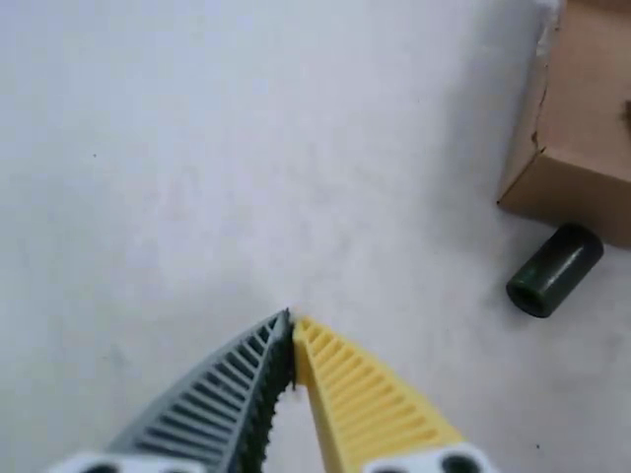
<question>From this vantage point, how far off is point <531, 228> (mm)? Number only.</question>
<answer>192</answer>
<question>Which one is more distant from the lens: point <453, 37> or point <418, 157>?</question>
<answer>point <453, 37></answer>
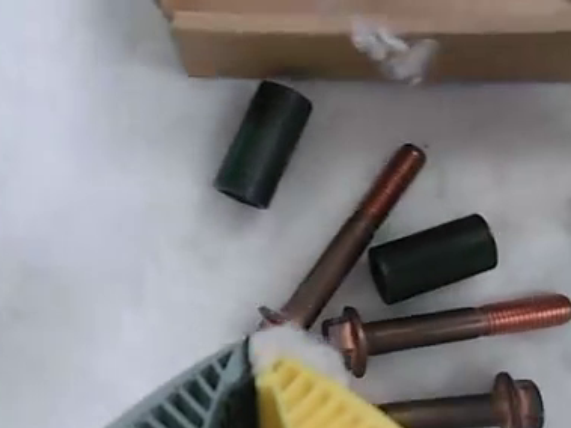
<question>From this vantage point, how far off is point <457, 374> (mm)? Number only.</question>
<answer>208</answer>
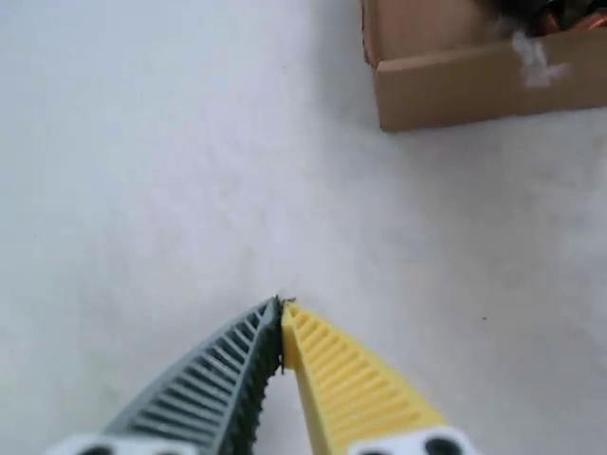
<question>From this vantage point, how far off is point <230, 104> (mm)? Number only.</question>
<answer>228</answer>
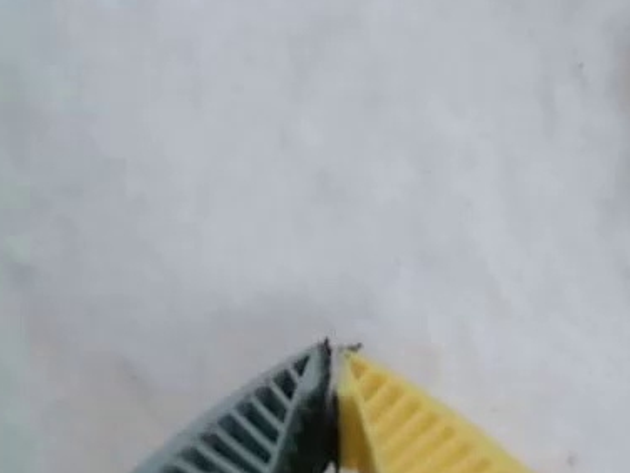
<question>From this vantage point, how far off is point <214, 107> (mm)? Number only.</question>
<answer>164</answer>
